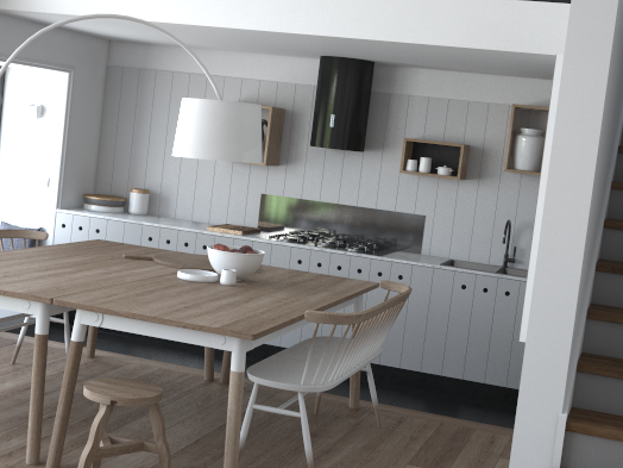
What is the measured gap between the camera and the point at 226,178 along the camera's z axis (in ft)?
27.8

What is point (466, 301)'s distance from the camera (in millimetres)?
7362

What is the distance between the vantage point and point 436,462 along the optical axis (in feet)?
17.5

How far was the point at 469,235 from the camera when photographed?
25.9ft

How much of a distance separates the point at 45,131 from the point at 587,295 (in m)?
5.07

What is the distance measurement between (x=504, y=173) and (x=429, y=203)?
1.99ft

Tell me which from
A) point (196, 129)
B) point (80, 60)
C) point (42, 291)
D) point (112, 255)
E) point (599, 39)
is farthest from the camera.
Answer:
point (80, 60)

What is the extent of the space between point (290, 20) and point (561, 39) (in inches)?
62.6

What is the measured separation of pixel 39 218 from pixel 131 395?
14.7ft

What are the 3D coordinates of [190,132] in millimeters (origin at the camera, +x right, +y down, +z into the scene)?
(-585, -489, 5072)

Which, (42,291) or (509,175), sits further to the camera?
(509,175)

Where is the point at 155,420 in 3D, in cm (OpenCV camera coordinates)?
(-65, 77, 437)

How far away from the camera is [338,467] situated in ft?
16.6

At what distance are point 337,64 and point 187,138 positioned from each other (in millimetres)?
2854

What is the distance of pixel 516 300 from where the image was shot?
7255 millimetres

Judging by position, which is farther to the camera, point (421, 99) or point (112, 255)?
point (421, 99)

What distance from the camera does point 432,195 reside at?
7973 millimetres

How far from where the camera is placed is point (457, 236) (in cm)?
793

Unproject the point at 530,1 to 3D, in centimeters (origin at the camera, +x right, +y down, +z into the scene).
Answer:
(121, -129, 581)

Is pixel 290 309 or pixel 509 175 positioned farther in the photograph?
pixel 509 175

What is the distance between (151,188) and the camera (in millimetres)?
8696

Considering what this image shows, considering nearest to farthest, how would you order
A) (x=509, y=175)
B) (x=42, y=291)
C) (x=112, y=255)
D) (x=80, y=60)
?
(x=42, y=291) < (x=112, y=255) < (x=509, y=175) < (x=80, y=60)

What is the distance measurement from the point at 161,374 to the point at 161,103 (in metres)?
2.91
